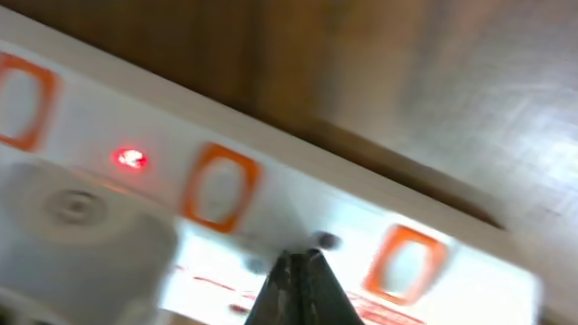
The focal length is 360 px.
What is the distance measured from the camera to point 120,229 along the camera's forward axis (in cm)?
7.7

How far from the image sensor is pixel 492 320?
0.110 metres

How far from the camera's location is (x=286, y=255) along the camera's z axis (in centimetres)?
8.9

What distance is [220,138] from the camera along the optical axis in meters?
0.091

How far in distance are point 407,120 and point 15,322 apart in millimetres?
102

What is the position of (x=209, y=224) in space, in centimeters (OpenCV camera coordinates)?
(-2.3, 1.8, 10.2)

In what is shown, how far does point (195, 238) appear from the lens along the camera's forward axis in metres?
0.104

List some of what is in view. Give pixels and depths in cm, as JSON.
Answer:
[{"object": "lit red lamp", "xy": [130, 159], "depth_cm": 9.4}, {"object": "socket", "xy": [272, 190], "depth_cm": 9.6}]

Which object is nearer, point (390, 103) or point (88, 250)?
point (88, 250)

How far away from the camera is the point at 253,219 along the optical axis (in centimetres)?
10.0

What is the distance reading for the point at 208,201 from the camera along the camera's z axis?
0.323 ft

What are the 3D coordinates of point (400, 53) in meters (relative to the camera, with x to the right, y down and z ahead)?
(0.029, -0.029, 0.093)

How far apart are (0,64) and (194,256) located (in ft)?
0.232

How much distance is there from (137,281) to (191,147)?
34 millimetres

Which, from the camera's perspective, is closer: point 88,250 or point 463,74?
point 88,250

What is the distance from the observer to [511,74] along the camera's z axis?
0.092 meters

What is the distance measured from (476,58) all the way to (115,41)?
0.326 feet

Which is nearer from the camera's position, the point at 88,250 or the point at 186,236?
the point at 88,250
